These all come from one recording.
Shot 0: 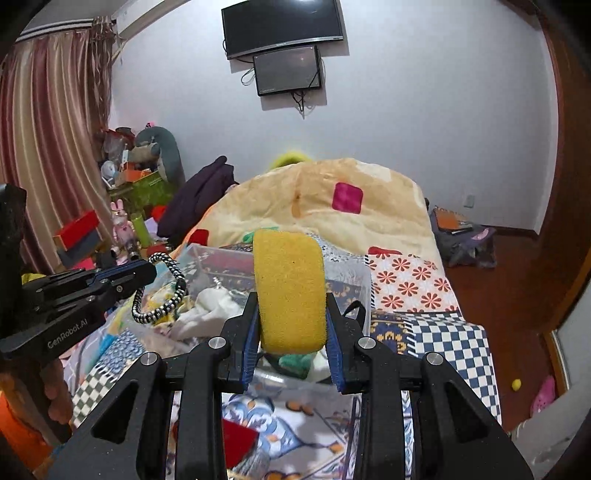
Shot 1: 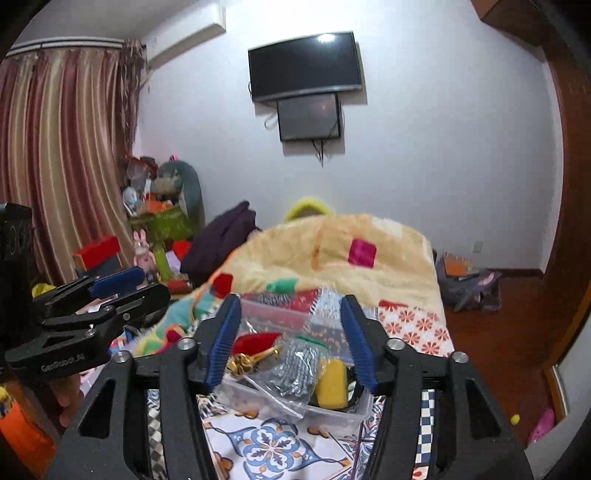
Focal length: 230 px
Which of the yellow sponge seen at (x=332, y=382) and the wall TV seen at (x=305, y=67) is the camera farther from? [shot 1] The wall TV
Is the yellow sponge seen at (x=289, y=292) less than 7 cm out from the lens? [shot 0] Nope
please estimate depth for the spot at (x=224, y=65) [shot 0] 114.2 cm
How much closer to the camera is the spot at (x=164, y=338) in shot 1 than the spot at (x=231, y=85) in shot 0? 66.2 cm
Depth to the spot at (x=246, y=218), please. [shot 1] 102.8 cm
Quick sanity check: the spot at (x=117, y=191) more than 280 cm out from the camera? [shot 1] Nope
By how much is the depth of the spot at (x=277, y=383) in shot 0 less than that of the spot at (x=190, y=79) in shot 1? 125.7 cm
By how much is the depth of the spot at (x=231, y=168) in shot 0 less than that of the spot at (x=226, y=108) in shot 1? 47.9 cm
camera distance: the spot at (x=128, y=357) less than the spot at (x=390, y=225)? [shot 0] Yep
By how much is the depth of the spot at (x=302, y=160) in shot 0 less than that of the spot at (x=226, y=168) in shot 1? 24.3 cm
